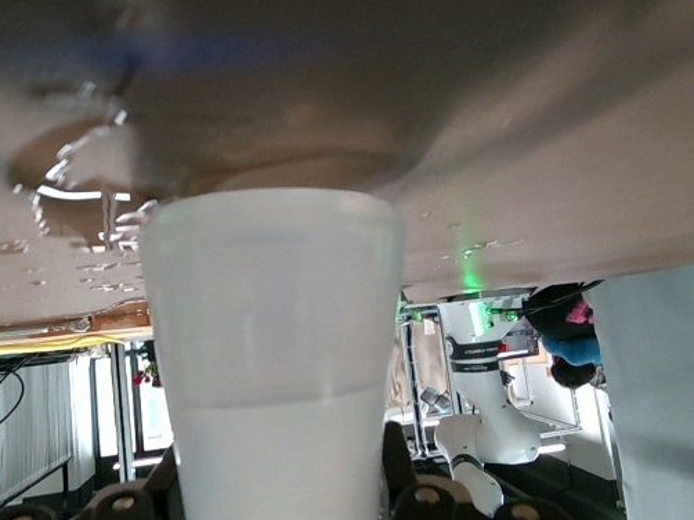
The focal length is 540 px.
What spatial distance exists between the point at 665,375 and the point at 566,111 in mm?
2017

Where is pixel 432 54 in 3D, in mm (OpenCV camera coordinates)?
(13, -31, 81)

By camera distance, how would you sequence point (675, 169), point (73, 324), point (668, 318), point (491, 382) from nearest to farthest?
point (675, 169)
point (73, 324)
point (491, 382)
point (668, 318)

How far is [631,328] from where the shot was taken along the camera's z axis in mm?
1950

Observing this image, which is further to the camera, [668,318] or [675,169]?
[668,318]

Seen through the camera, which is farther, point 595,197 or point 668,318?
point 668,318

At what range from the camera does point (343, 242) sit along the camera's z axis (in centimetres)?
11.9

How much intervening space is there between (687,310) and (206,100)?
6.391 ft

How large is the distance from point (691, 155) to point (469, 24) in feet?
0.420

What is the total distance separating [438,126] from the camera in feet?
0.369

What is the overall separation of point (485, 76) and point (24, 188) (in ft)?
0.331

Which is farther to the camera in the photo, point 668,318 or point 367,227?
point 668,318

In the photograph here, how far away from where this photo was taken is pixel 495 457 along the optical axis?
1.236m

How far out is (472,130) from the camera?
0.385 feet

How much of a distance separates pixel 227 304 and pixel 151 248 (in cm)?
2.6

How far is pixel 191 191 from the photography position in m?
0.137

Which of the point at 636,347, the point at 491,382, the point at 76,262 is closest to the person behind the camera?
the point at 76,262

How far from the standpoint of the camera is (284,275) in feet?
0.376

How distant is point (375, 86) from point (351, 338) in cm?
5.8

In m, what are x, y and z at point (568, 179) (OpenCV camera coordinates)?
(0.073, -0.027, 0.177)

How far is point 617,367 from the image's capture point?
203.6cm

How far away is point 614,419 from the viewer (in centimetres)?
208.3

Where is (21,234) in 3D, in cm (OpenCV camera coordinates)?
(-10.0, -0.8, 16.0)
